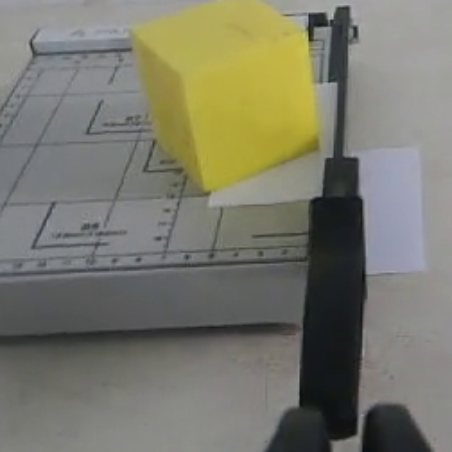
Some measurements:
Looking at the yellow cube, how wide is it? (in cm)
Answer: 7.8
